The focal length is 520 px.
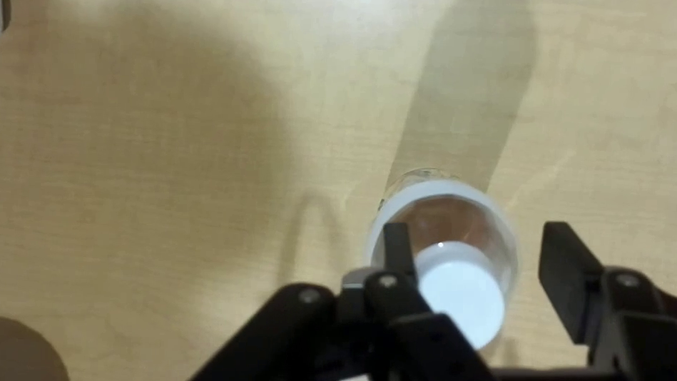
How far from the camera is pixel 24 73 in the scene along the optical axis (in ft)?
1.28

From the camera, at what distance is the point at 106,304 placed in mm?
400

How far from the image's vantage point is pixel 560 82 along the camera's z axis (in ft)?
1.13

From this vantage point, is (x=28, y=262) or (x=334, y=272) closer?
(x=334, y=272)

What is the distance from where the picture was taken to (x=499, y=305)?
0.518 ft

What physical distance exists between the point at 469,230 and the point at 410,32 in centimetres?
19.7

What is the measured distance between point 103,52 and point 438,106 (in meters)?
0.23

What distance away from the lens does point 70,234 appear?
15.67 inches

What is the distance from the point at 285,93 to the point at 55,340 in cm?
25.2

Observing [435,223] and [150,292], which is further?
[150,292]

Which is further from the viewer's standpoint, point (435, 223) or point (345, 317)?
point (435, 223)

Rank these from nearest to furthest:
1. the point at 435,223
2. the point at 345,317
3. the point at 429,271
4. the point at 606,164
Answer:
the point at 345,317 < the point at 429,271 < the point at 435,223 < the point at 606,164

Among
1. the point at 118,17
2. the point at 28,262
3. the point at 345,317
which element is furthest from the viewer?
the point at 28,262

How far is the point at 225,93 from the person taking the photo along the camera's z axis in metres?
0.37

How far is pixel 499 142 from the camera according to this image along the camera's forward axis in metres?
0.35

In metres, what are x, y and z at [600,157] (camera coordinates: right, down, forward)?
(0.180, -0.023, 0.347)

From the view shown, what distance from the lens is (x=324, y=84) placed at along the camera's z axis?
0.36 m

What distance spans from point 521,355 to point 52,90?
383 millimetres

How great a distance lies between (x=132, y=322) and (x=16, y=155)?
0.473ft

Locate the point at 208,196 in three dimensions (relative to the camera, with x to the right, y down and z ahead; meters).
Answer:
(-0.091, 0.005, 0.383)

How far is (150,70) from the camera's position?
14.92 inches

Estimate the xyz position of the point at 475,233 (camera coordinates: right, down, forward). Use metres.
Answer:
(0.054, 0.017, 0.200)

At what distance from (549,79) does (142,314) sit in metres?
0.34
